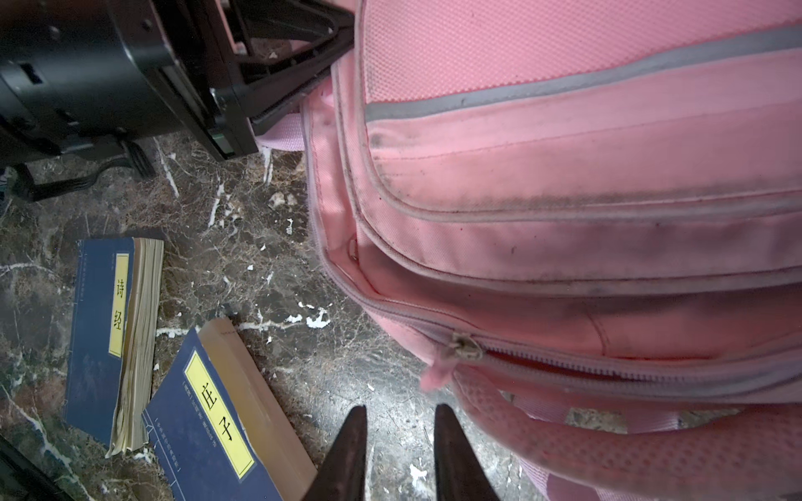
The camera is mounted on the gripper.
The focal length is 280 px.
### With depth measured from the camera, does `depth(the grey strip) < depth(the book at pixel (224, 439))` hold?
Yes

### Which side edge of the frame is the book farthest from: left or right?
Right

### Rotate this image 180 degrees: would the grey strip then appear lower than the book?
Yes

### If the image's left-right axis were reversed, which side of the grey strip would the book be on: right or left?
Right

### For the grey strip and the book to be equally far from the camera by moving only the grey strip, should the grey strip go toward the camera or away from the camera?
Away from the camera

